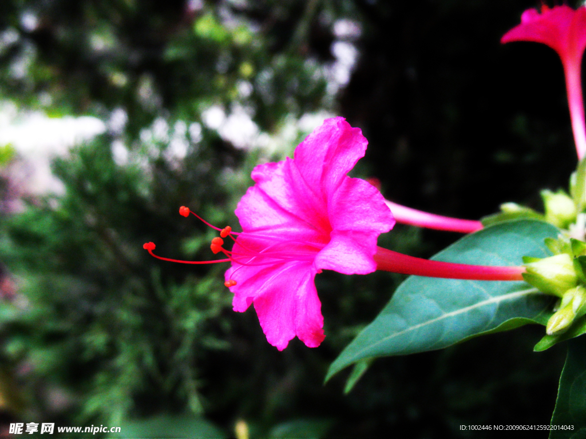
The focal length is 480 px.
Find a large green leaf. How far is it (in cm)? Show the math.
Location: (458, 298)
Edges: (327, 374), (558, 232)
Size in the image = sqrt((558 - 327)^2 + (374 - 232)^2) = 271 px
Actual size ≈ 4.3 cm
Depth = focal length * actual size / size in the image = 480 * 4.3 / 271 = 7.6 cm
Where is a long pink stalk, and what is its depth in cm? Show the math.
Location: (442, 268)
Edges: (374, 260), (522, 276)
Size in the image = sqrt((522 - 374)^2 + (276 - 260)^2) = 149 px
Actual size ≈ 2.2 cm
Depth = focal length * actual size / size in the image = 480 * 2.2 / 149 = 7.1 cm
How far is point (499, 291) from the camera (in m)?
0.08
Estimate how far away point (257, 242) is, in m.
0.08
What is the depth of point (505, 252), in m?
0.08
